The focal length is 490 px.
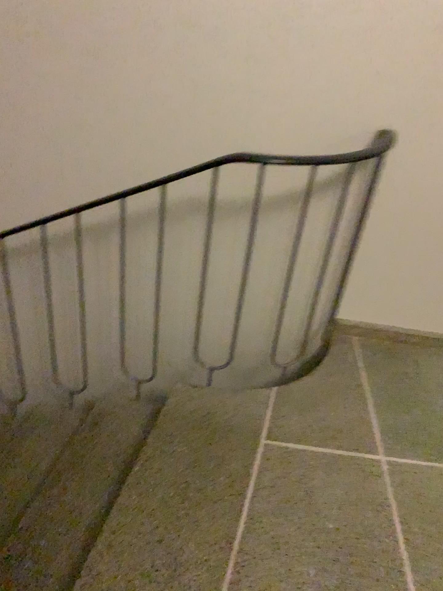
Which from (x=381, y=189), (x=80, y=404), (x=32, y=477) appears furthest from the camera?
(x=80, y=404)

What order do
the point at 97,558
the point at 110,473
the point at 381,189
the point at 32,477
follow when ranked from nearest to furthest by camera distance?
the point at 97,558, the point at 110,473, the point at 32,477, the point at 381,189

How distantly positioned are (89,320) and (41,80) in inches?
42.7

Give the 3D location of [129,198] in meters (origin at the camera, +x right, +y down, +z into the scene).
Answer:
(-0.38, -0.38, 2.04)

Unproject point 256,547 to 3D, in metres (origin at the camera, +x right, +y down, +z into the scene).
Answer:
(0.10, 0.72, 1.36)

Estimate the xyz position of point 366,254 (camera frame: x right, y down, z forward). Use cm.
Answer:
(62, -15, 207)

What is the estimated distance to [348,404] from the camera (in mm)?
1893

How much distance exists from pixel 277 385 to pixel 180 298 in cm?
61

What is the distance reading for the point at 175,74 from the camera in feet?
5.73

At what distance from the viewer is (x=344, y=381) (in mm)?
2051

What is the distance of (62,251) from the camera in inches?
88.3

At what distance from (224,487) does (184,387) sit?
440mm

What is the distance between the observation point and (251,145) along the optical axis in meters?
1.87

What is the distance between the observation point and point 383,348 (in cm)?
220

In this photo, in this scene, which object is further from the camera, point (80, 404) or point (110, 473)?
point (80, 404)

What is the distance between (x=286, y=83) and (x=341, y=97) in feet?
0.67

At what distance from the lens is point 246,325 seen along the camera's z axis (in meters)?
2.27

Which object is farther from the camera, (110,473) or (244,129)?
(244,129)

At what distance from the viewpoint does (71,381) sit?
257 cm

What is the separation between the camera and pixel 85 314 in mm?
2359

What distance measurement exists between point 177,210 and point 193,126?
35cm

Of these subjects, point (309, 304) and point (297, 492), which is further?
point (309, 304)

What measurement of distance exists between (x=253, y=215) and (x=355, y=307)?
77 centimetres
